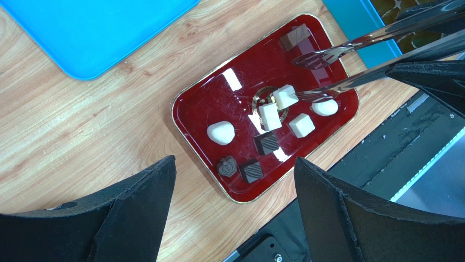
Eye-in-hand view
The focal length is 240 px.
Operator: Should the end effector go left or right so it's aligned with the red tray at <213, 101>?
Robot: Hmm, left.
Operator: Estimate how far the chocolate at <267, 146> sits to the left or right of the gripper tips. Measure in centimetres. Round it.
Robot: Looks like 4 cm right.
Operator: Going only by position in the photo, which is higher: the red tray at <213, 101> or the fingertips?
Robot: In the photo, the red tray at <213, 101> appears higher than the fingertips.
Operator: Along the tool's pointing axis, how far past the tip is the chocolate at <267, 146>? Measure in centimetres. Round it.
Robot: 11 cm ahead.
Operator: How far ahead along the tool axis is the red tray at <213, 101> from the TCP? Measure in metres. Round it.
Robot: Around 0.14 m forward.
